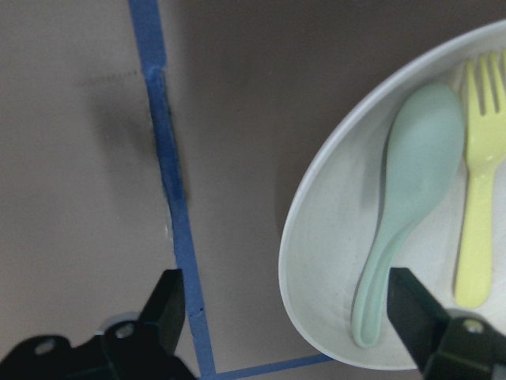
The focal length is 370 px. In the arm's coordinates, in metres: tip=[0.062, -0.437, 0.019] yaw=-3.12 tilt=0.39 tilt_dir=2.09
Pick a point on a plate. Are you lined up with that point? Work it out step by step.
Plate: at (329, 231)
Spot straight below the gripper: (282, 266)
Error right in the picture ≈ 0.032 m
Error up in the picture ≈ -0.006 m, after correcting for the viewing angle (in raw pixels, the point is above the landing spot)
Picture right, in the arm's axes = (cos(yaw), sin(yaw)) = (cos(-3.12), sin(-3.12)) = (-1.000, -0.022)
Picture up, in the arm's axes = (-sin(yaw), cos(yaw)) = (0.022, -1.000)
Move = error right · picture right + error up · picture up = 0.032 · (-1.000, -0.022) + (-0.006) · (0.022, -1.000) = (-0.032, 0.005) m
Target = tip + move = (0.062, -0.437) + (-0.032, 0.005) = (0.030, -0.432) m
Length of the move = √((-0.032)² + 0.005²) = 0.032 m
Lined up (within 0.02 m)? 0.032 ≥ 0.02, so no
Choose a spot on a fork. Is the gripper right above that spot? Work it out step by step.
Fork: at (485, 152)
Spot straight below the gripper: (282, 266)
Error right in the picture ≈ 0.097 m
Error up in the picture ≈ 0.041 m
Picture right, in the arm's axes = (cos(yaw), sin(yaw)) = (cos(-3.12), sin(-3.12)) = (-1.000, -0.022)
Picture up, in the arm's axes = (-sin(yaw), cos(yaw)) = (0.022, -1.000)
Move = error right · picture right + error up · picture up = 0.097 · (-1.000, -0.022) + 0.041 · (0.022, -1.000) = (-0.096, -0.043) m
Target = tip + move = (0.062, -0.437) + (-0.096, -0.043) = (-0.034, -0.480) m
Length of the move = √((-0.096)² + (-0.043)²) = 0.105 m
Lined up (within 0.02 m)? 0.105 ≥ 0.02, so no
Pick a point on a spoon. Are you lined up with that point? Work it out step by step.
Spoon: at (425, 142)
Spot straight below the gripper: (282, 266)
Error right in the picture ≈ 0.065 m
Error up in the picture ≈ 0.050 m
Picture right, in the arm's axes = (cos(yaw), sin(yaw)) = (cos(-3.12), sin(-3.12)) = (-1.000, -0.022)
Picture up, in the arm's axes = (-sin(yaw), cos(yaw)) = (0.022, -1.000)
Move = error right · picture right + error up · picture up = 0.065 · (-1.000, -0.022) + 0.050 · (0.022, -1.000) = (-0.064, -0.051) m
Target = tip + move = (0.062, -0.437) + (-0.064, -0.051) = (-0.002, -0.488) m
Length of the move = √((-0.064)² + (-0.051)²) = 0.082 m
Lined up (within 0.02 m)? 0.082 ≥ 0.02, so no
